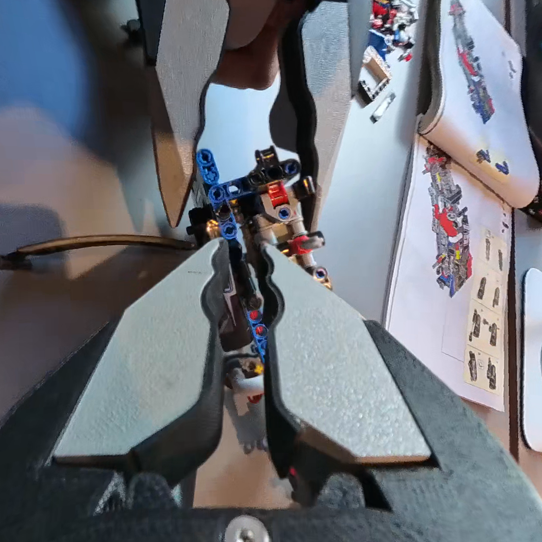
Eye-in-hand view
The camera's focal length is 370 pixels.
[request] what's the gap in depth from point x=211, y=37 to point x=113, y=108
[reply] About 8.1 centimeters
[request] distance from camera to point x=328, y=20?
[reply] About 17.2 centimeters
[request] Q: distance between point x=211, y=37 and point x=532, y=99?
[reply] About 60.3 centimeters
[request] Does point x=312, y=269 or point x=515, y=319 sit farther from the camera?
[reply] Point x=515, y=319
